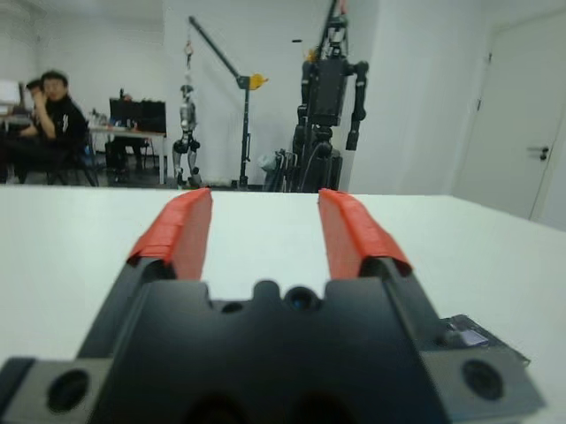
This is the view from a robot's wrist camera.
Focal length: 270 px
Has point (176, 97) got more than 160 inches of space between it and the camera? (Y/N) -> N
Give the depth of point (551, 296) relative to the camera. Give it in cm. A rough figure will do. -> 34 centimetres
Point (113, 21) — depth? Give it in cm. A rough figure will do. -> 318 centimetres
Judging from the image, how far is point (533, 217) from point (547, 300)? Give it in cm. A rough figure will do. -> 254 centimetres
